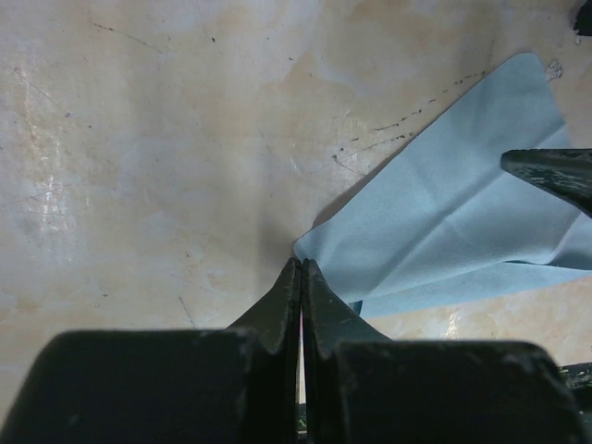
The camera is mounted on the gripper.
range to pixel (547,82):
15 centimetres.
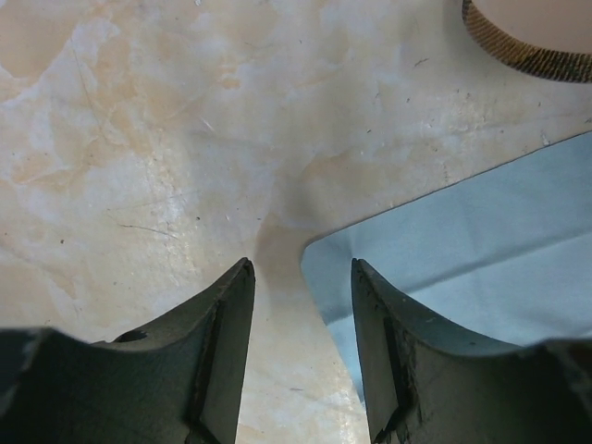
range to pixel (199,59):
13 centimetres.
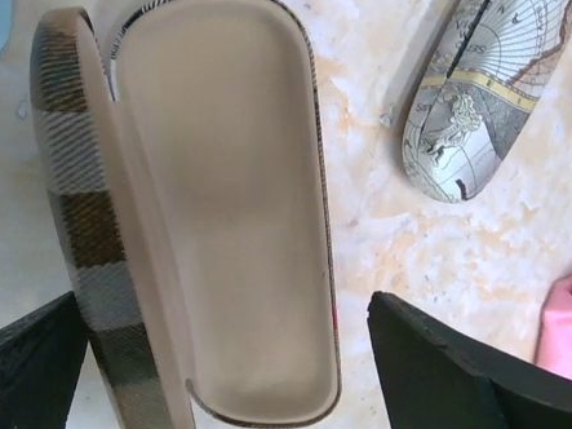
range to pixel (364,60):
22 centimetres.
